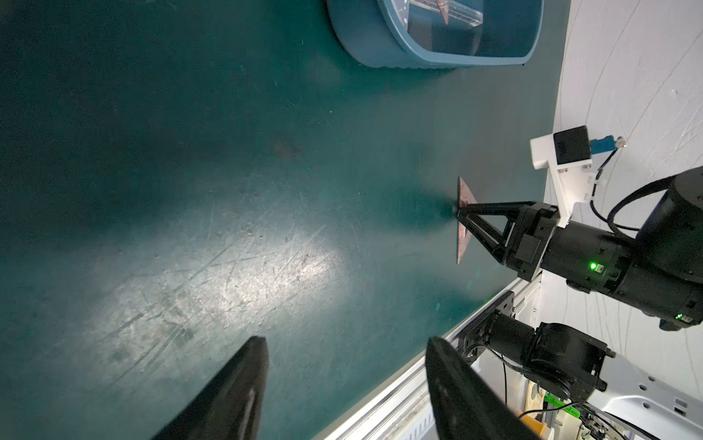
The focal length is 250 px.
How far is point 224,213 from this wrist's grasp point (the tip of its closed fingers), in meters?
0.114

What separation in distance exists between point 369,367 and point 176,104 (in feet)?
0.920

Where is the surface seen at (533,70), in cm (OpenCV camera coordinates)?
(31.5, -22.8, 41.7)

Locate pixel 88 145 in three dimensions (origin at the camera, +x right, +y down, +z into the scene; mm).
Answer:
(-125, -31, 118)

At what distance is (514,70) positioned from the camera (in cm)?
37.5

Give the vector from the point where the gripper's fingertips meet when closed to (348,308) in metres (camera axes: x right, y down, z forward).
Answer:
(0.000, 0.035, 0.142)

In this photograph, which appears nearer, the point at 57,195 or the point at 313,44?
the point at 57,195

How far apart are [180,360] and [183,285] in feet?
0.153

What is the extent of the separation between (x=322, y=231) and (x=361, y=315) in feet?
0.327

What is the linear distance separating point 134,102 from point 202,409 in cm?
13.8

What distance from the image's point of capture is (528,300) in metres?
0.595

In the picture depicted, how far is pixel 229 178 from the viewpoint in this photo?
6.20 inches

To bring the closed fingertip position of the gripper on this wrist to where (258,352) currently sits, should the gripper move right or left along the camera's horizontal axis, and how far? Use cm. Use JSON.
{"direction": "left", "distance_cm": 3.2}

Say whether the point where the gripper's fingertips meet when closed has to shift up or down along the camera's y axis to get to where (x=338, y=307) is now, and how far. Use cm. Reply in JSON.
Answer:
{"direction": "down", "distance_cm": 3.1}

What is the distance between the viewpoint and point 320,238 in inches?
8.13

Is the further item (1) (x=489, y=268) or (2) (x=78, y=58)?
(1) (x=489, y=268)

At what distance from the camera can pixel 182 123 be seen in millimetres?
139

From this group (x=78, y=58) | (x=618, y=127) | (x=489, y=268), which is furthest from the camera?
(x=618, y=127)

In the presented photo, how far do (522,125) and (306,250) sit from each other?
0.434m

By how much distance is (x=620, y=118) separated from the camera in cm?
47.8

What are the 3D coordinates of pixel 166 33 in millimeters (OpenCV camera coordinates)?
(-96, -89, 129)

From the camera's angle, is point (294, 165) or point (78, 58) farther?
point (294, 165)

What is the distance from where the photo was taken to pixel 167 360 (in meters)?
0.151

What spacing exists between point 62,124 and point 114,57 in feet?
0.124

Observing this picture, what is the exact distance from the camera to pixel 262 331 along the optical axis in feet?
0.612

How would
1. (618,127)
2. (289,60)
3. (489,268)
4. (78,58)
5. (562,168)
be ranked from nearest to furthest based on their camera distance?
1. (78,58)
2. (289,60)
3. (562,168)
4. (489,268)
5. (618,127)

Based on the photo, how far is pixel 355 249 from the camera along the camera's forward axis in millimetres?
232
